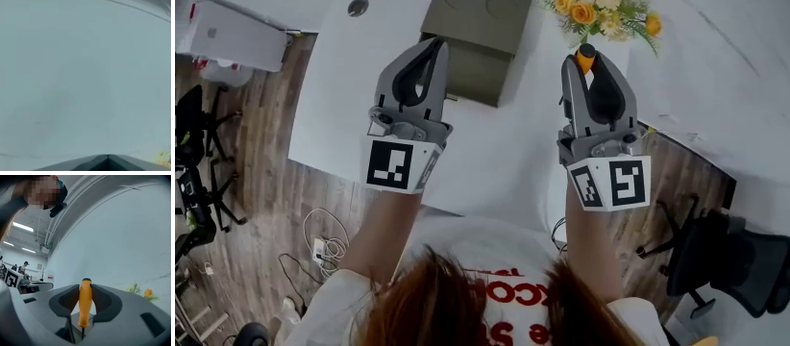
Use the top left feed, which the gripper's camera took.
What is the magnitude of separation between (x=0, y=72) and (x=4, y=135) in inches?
9.05

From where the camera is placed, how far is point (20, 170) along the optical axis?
281 millimetres

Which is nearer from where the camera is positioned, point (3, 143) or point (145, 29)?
point (3, 143)

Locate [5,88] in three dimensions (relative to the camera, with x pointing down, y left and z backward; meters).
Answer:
(0.005, 0.284, -0.389)

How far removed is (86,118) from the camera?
378mm

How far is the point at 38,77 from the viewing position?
1.388 feet

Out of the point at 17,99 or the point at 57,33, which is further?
the point at 57,33

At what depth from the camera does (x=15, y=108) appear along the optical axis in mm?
363

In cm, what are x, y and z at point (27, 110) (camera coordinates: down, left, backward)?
(7.6, 18.7, -36.6)

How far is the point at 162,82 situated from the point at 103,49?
1.059 ft

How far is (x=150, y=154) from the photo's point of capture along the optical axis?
334 mm

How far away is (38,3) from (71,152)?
80.5cm

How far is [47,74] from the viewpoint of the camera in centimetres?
43.3

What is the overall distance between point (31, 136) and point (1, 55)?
0.35 meters

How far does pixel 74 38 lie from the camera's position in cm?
53.7

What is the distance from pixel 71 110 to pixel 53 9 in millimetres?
583

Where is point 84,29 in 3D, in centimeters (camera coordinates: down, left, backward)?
(-28.2, 1.1, -57.7)

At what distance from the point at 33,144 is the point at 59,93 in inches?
7.17

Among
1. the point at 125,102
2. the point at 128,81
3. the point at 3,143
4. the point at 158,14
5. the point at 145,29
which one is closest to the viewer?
the point at 3,143

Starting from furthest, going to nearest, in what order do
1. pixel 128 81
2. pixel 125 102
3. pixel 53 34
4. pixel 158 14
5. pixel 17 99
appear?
pixel 158 14
pixel 53 34
pixel 128 81
pixel 125 102
pixel 17 99

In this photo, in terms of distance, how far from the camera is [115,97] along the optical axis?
424 mm

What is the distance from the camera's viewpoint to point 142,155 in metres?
0.33

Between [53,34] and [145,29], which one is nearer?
[53,34]
